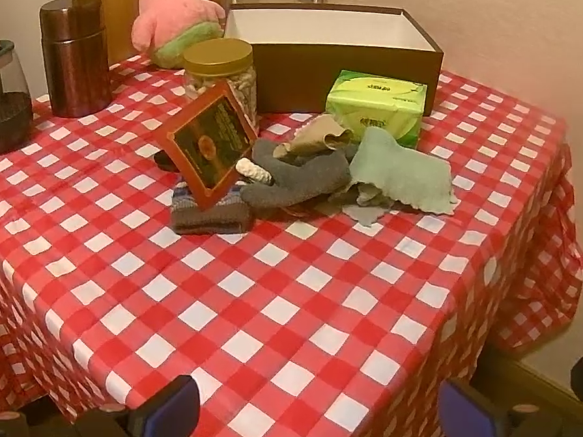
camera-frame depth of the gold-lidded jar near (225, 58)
57.3 cm
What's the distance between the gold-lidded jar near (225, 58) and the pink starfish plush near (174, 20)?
30.6 cm
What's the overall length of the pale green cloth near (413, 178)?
13.0 cm
